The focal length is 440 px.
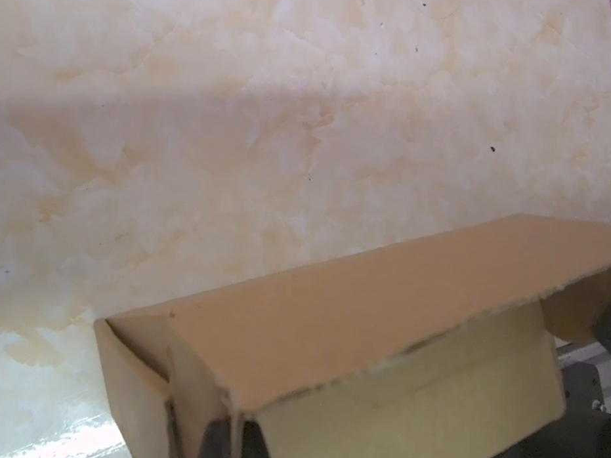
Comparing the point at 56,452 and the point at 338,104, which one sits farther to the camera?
the point at 338,104

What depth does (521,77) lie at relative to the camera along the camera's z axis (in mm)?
464

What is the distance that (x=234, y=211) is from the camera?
0.288 metres

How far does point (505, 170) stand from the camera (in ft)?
1.443

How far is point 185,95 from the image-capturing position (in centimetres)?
27.3

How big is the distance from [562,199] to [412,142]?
0.196 meters

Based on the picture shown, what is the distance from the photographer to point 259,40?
0.305m

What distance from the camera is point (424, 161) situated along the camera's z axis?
38.5 cm

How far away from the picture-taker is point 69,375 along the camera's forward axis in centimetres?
22.9

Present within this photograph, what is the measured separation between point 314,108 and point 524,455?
294 millimetres

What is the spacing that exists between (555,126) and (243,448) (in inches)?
19.56

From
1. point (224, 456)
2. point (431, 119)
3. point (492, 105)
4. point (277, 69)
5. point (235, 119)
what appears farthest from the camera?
point (492, 105)

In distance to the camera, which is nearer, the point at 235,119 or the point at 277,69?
the point at 235,119

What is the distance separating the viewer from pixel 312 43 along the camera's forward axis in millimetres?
330

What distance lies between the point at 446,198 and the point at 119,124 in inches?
10.71

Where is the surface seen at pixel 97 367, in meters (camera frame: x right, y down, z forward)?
(-0.117, 0.072, 0.237)

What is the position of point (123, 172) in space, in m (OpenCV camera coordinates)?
(-0.110, -0.032, 0.249)

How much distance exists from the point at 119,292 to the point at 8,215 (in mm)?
72

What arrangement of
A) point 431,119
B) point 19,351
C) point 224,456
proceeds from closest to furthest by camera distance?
point 224,456 < point 19,351 < point 431,119

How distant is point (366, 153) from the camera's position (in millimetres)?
352

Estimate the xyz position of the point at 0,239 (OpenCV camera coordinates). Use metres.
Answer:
(-0.163, 0.006, 0.212)

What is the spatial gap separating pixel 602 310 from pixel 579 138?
1.318 feet

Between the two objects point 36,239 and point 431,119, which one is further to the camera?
point 431,119
